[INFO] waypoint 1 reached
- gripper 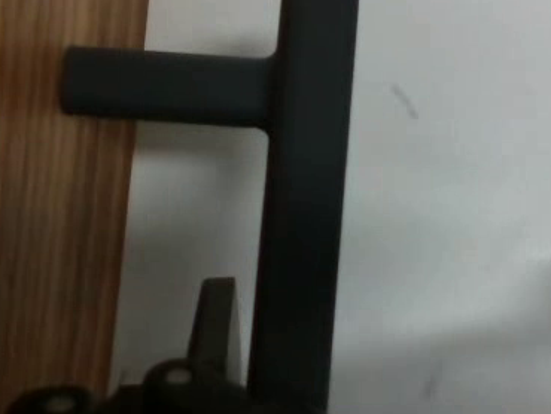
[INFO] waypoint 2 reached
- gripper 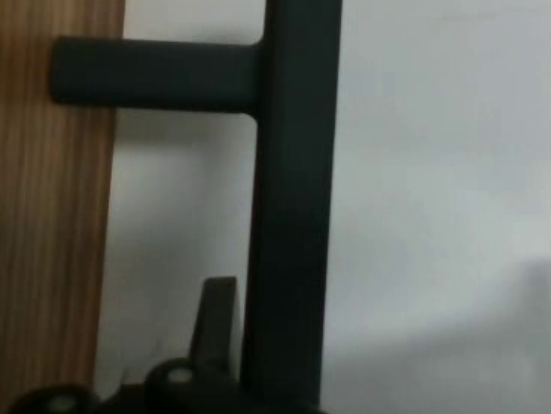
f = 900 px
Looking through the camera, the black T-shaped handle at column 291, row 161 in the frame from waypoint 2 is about 16 cm away.
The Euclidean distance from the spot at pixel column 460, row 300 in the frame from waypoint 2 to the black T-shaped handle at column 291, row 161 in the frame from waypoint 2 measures 8 cm.
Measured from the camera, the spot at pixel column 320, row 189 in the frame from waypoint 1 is 17 cm away.
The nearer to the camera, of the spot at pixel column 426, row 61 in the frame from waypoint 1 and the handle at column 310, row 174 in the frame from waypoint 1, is the handle at column 310, row 174 in the frame from waypoint 1.
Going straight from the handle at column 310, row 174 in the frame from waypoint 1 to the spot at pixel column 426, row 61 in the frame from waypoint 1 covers 7 cm.
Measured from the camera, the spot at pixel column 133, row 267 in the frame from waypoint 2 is 23 cm away.
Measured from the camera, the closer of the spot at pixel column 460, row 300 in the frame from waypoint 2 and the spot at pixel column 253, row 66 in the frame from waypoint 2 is the spot at pixel column 253, row 66 in the frame from waypoint 2.
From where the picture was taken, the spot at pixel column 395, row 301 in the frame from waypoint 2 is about 23 cm away.
